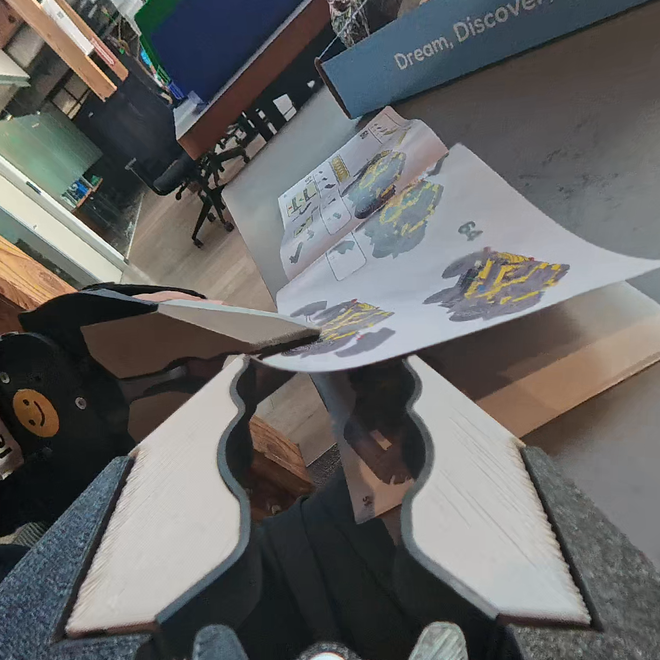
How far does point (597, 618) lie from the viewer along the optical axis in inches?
2.20

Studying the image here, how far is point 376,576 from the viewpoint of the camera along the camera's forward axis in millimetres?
244

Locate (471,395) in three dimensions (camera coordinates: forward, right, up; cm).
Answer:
(16.5, 5.4, -2.7)

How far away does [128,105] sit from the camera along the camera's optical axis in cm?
337.5

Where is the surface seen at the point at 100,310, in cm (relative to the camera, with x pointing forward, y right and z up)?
(18.0, -9.4, 0.5)

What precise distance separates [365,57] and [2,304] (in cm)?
67.5

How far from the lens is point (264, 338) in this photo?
166mm

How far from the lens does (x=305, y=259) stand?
12.14 inches

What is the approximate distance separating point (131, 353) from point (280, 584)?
0.579 feet

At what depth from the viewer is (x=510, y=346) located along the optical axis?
16.9 cm

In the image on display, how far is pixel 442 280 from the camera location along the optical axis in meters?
0.192

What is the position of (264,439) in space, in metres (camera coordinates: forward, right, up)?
(1.079, -0.172, -0.293)

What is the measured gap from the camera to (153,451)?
0.294 feet

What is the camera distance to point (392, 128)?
384 millimetres

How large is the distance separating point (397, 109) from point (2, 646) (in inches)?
17.56
